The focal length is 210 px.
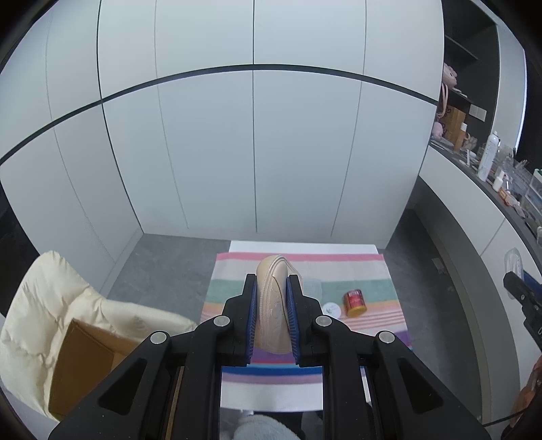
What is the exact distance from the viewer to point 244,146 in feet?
3.03

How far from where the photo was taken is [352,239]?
127.6 centimetres

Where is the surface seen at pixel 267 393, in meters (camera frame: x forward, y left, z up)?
(0.368, 0.006, -0.373)

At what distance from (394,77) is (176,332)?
1225 millimetres

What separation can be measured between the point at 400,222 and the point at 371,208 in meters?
0.69

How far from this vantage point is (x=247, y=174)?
102.9 cm

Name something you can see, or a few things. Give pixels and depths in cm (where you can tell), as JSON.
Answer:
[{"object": "open cardboard box", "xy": [81, 359]}, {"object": "cream padded chair", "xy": [41, 298]}, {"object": "red can", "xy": [354, 302], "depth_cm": 49.7}, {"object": "white round compact", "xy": [331, 309], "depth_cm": 52.1}, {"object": "translucent lidded box", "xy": [313, 288], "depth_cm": 56.5}, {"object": "striped towel", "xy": [376, 271], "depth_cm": 63.2}]

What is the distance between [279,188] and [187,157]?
1.685 feet

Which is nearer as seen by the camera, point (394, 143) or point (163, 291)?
point (394, 143)

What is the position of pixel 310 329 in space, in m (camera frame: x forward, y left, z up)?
(0.076, -0.017, -0.040)

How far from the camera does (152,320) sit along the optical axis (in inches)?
16.74

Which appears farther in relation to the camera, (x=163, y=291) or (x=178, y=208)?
(x=178, y=208)

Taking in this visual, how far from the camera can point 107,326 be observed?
1.429 ft

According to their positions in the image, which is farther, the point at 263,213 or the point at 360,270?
the point at 263,213

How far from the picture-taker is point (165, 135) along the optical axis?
89.2 centimetres

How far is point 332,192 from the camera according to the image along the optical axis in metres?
1.06

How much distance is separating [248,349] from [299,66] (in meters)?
0.94

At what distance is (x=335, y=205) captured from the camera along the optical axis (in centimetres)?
111.3
